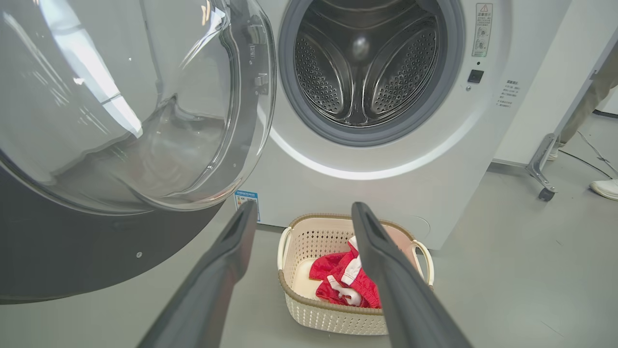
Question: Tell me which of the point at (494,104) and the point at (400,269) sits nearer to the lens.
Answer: point at (400,269)

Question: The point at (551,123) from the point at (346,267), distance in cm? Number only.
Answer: 106.3

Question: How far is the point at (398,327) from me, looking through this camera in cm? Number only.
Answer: 6.0

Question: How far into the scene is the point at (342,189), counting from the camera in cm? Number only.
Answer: 56.0

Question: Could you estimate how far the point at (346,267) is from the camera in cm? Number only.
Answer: 47.5

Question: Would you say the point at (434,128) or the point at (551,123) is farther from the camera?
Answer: point at (551,123)

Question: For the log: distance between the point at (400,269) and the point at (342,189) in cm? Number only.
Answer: 49.5

